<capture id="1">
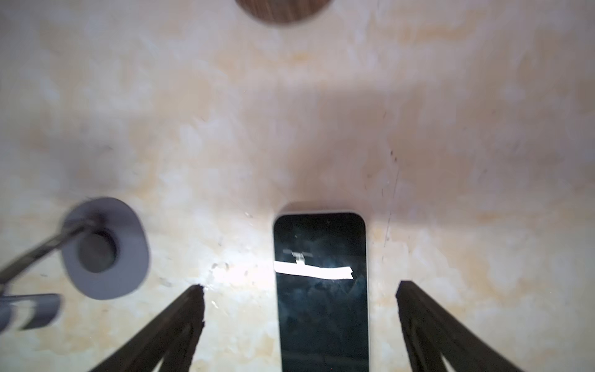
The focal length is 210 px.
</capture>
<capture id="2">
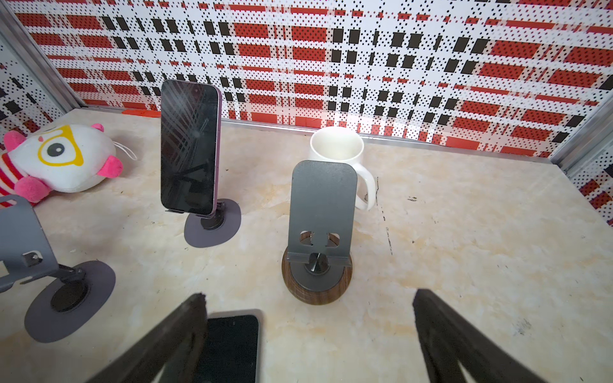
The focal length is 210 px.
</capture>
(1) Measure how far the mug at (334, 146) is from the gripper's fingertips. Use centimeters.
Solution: 29
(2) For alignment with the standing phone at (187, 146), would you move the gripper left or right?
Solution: left
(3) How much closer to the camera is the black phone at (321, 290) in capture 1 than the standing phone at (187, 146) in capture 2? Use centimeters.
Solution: 9
